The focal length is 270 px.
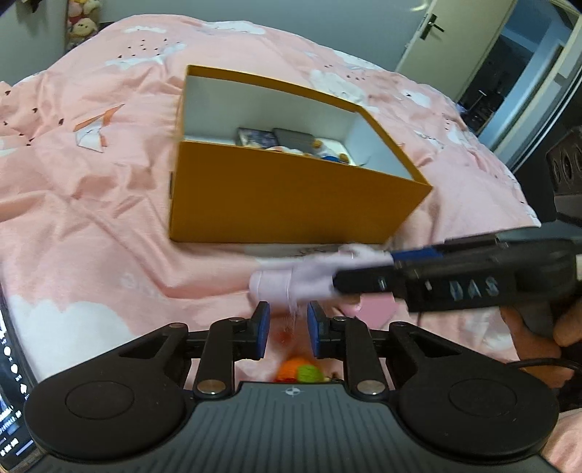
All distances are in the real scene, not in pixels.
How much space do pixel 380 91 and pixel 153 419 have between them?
3.048ft

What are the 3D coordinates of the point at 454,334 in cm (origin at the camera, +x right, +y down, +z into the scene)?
(20.9, 11.7, 29.2)

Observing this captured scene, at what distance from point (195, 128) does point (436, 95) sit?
119.4 cm

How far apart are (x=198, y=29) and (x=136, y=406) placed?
1.100 metres

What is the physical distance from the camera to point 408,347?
0.076 meters

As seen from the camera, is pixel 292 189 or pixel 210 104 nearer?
pixel 292 189

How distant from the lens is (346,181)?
25.6 cm

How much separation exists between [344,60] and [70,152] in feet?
3.479

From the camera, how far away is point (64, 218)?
0.541 feet

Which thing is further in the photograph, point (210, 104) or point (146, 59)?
point (146, 59)

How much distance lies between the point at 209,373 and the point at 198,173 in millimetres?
170

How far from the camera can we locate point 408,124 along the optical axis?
687 mm

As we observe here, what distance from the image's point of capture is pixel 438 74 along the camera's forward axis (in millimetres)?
1763

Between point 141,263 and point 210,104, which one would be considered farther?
point 210,104

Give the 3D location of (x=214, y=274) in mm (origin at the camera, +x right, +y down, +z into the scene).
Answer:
(-75, 29, 250)

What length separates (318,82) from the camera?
1.903 feet

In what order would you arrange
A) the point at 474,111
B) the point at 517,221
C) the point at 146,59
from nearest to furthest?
the point at 517,221 → the point at 146,59 → the point at 474,111

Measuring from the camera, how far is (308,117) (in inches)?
16.46

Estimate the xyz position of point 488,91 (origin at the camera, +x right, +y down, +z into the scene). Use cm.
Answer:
(307.8, -239.7, 294.0)

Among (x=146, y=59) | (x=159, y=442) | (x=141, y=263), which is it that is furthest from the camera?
(x=146, y=59)

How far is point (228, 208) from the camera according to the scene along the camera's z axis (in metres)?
0.241

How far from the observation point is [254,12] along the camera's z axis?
4.438 feet

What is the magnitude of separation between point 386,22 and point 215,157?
218.8 cm
